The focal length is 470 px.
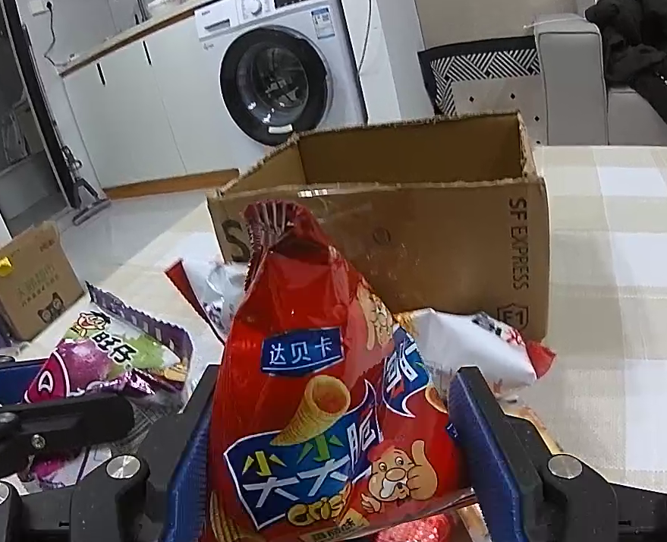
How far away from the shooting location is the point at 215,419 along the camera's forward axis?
3.69 inches

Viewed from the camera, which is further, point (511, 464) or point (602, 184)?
point (602, 184)

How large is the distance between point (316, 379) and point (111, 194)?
322.7 centimetres

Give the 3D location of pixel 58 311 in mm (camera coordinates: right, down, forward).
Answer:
(-1044, 157, 1544)

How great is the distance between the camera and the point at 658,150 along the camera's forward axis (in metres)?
0.487

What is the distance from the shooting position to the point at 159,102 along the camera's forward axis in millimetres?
2272

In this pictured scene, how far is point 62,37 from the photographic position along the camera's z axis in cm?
240.8

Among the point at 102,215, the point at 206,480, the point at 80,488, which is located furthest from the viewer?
the point at 102,215

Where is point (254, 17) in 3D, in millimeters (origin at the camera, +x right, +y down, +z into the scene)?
(-335, -1057, 1731)

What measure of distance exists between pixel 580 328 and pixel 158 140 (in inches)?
100.96

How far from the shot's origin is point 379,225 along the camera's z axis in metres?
0.256

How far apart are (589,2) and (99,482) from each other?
2.443 meters

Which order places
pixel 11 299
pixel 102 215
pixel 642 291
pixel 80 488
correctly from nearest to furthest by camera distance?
pixel 80 488 → pixel 642 291 → pixel 11 299 → pixel 102 215

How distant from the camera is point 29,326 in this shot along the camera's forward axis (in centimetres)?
143.9

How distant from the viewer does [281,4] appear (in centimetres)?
167.0

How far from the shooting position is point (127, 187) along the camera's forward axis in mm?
2776

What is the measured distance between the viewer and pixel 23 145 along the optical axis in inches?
120.62

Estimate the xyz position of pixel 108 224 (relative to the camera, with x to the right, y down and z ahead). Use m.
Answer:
(-1.296, -0.264, 2.463)

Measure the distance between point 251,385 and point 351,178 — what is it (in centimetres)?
34.6

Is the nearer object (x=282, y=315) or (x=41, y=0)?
(x=282, y=315)

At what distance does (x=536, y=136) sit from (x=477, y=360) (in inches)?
87.79
